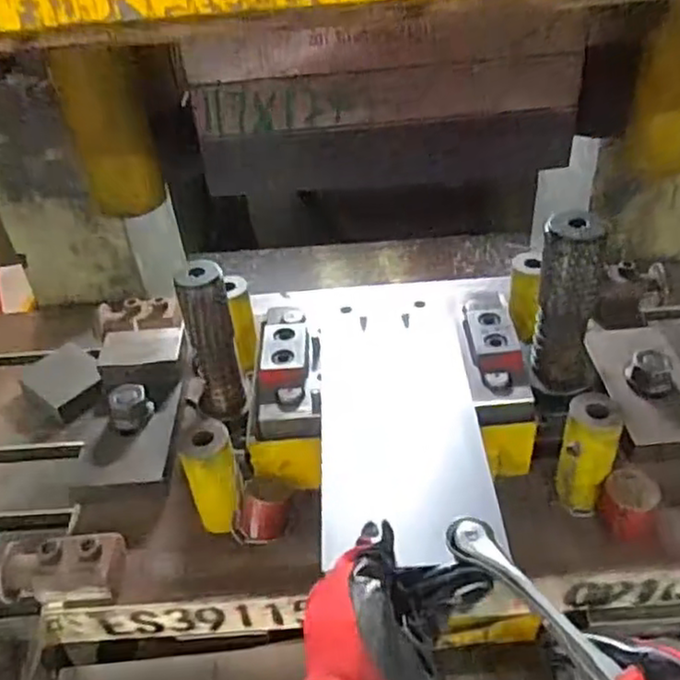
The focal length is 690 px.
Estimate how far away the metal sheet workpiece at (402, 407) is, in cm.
56.6
